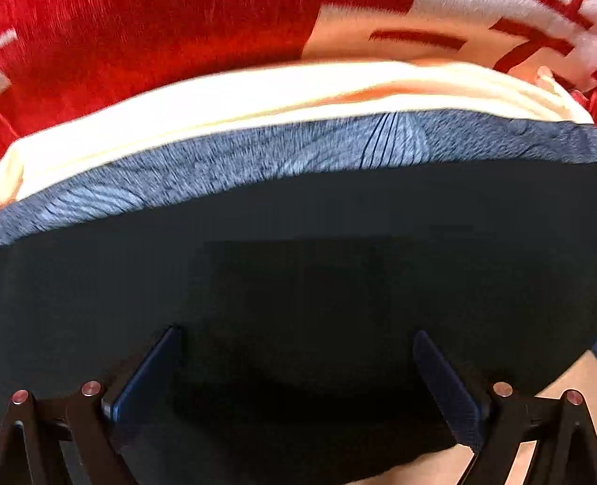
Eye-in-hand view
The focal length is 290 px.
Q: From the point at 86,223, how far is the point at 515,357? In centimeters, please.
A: 23.7
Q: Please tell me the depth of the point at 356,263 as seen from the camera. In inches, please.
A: 4.9
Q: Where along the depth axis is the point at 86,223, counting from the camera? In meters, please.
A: 0.132
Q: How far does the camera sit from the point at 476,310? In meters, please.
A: 0.114
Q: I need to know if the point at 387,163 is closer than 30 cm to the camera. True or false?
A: true
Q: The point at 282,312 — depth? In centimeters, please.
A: 11.8
